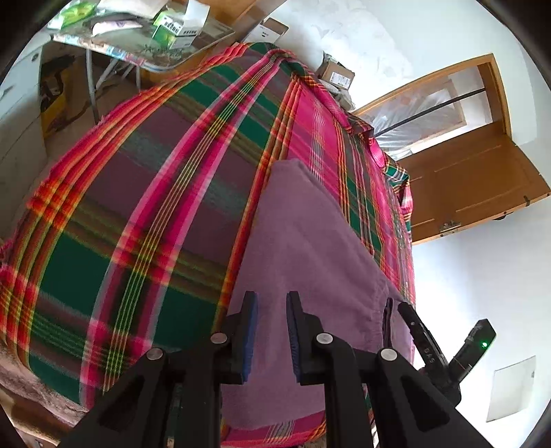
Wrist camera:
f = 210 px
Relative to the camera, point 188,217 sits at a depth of 14 cm.
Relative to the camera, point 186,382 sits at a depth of 5 cm.
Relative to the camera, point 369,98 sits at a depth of 115 cm.
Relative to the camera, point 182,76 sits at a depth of 17 cm.
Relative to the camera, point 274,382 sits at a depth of 13 cm.
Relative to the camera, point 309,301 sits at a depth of 17 cm.
